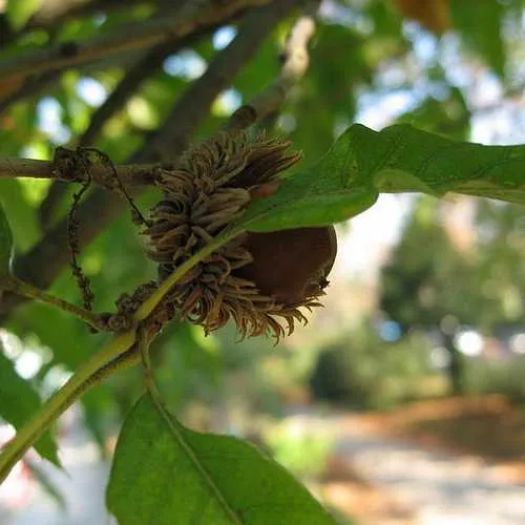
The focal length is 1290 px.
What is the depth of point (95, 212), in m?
0.26
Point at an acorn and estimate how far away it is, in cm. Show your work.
Location: (247, 258)
Endpoints: (196, 147), (278, 338)
Size in the image = sqrt((278 - 196)^2 + (338 - 147)^2) = 208 px
True size: about 3.5 cm
Distance = focal length * true size / size in the image = 1290 * 3.5 / 208 = 21.7 cm
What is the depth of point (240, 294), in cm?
21.7
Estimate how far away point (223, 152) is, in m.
0.22
